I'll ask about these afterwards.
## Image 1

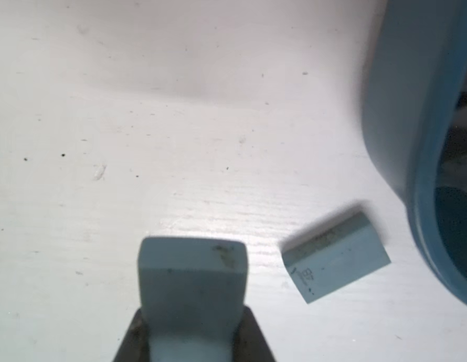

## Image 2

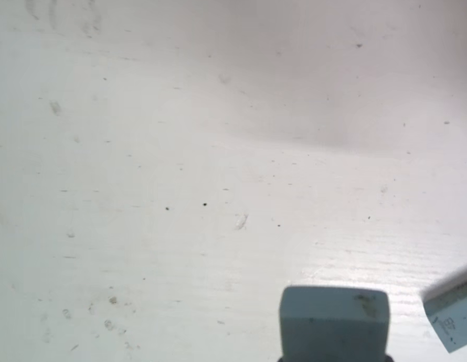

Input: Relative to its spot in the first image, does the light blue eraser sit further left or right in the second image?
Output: Right
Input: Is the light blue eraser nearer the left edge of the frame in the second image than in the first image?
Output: No
